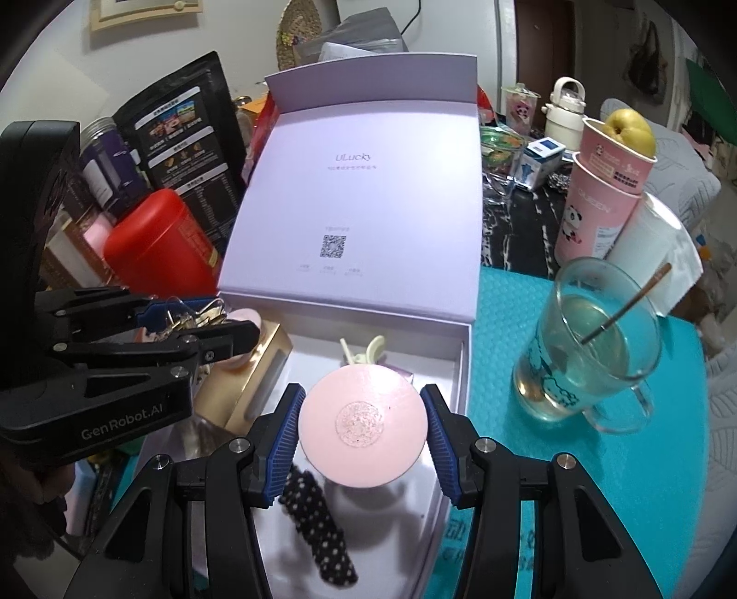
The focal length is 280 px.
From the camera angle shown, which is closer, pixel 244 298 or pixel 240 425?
pixel 240 425

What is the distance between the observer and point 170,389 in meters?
0.076

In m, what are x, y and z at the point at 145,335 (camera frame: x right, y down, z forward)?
(-0.201, 0.019, 0.205)

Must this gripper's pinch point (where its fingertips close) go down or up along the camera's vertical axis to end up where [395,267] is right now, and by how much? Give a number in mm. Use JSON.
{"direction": "up", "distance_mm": 70}

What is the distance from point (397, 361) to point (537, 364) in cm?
11.4

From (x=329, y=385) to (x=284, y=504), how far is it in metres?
0.125

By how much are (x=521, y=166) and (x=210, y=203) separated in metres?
0.449

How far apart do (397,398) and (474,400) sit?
134 millimetres

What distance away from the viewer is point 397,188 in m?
0.209

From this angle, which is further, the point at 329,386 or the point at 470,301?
the point at 470,301

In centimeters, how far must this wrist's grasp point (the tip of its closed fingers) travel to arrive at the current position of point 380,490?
10.0

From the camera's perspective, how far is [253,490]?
6.2cm

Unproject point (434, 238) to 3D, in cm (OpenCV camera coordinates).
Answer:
(5.2, -5.5, 19.5)

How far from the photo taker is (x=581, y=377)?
118 millimetres

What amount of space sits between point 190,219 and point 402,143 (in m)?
0.208

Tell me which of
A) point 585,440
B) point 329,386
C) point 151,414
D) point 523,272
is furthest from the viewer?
point 523,272

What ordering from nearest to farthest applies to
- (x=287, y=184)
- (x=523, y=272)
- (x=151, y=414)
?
(x=151, y=414) → (x=287, y=184) → (x=523, y=272)

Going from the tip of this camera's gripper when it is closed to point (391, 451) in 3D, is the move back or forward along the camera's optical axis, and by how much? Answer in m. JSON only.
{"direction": "back", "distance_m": 0.036}

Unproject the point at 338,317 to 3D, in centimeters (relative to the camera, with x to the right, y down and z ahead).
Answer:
(-1.9, 0.2, 21.8)

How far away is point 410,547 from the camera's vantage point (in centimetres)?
14.7

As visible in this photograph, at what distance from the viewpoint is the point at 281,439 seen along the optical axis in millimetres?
82

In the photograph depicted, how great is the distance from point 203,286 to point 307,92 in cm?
23.6

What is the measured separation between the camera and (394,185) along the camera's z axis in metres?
0.210

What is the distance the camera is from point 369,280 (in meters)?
0.202

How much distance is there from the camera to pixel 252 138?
24.4 cm

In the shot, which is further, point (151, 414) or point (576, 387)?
point (576, 387)

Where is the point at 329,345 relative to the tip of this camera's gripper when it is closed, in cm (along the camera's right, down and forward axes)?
(-3.1, -0.9, 12.2)
